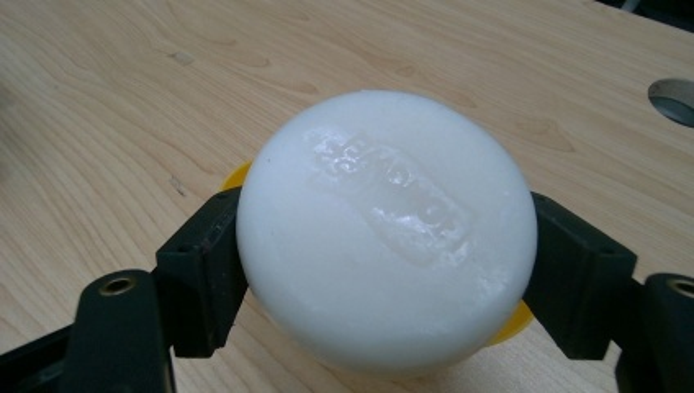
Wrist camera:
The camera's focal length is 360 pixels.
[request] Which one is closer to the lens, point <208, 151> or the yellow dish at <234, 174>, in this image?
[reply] The closer one is the yellow dish at <234, 174>.
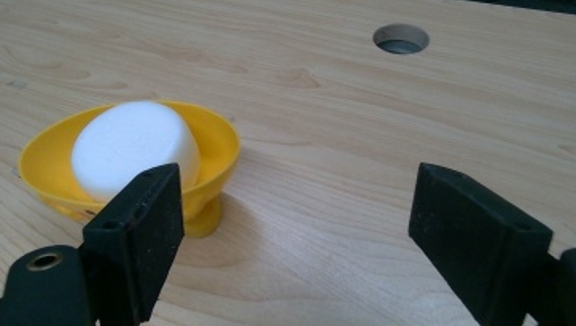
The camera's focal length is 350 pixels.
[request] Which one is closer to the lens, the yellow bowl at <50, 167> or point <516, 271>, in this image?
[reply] The closer one is point <516, 271>.
